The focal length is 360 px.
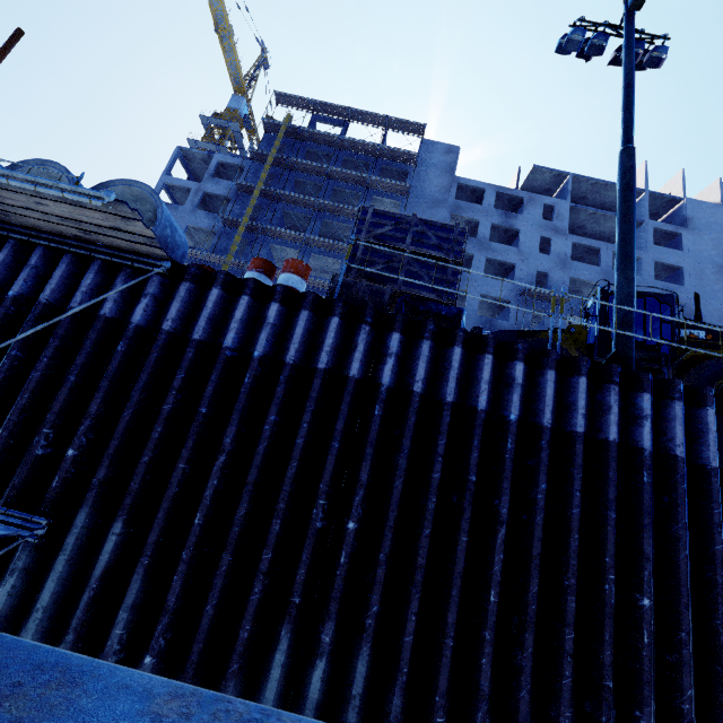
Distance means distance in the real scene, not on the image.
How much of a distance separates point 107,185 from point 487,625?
9.73 metres

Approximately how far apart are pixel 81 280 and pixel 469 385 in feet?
21.4

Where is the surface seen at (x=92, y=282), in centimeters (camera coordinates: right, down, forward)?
(-433, -126, 580)

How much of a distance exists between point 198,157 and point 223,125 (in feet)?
61.9

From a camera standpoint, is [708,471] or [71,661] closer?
[71,661]

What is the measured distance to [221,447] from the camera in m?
5.11

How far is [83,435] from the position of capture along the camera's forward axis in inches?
200

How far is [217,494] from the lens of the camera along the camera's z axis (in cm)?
497

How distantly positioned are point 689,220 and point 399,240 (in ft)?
149

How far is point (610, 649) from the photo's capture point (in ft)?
15.0

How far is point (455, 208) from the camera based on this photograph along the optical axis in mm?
35844

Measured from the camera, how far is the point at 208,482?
496 centimetres

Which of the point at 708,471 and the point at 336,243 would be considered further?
the point at 336,243

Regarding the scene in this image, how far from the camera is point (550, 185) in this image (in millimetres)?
39844

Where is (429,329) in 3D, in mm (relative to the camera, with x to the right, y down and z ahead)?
(1096, -516, 5797)

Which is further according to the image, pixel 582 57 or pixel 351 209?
pixel 351 209

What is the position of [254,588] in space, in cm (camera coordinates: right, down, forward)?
(-136, 289, 461)

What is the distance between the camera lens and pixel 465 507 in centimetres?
501

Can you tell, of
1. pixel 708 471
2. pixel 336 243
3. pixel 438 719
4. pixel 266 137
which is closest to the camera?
pixel 438 719

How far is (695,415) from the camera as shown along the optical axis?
5.66m

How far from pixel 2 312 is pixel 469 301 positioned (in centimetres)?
3161

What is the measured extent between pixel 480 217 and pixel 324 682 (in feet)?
125

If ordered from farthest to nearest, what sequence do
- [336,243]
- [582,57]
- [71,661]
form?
[336,243] > [582,57] > [71,661]
